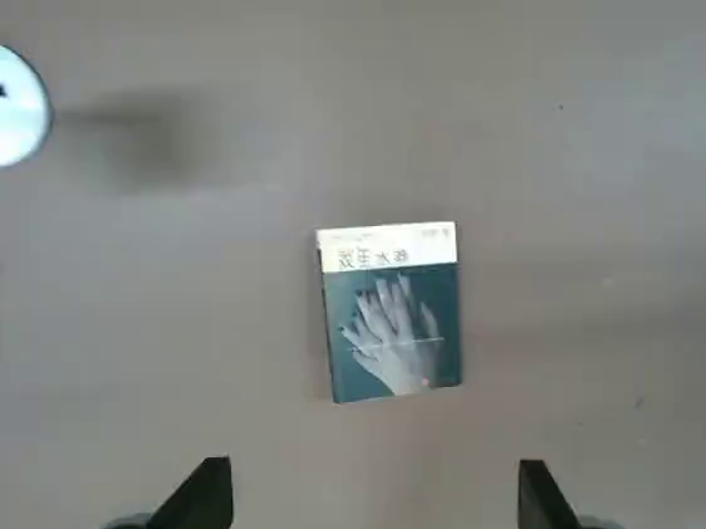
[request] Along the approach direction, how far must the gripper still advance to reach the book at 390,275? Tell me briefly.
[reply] It's 44.0 centimeters.
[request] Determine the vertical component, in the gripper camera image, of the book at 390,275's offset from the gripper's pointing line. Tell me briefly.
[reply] Estimate: 3.5 centimeters up.
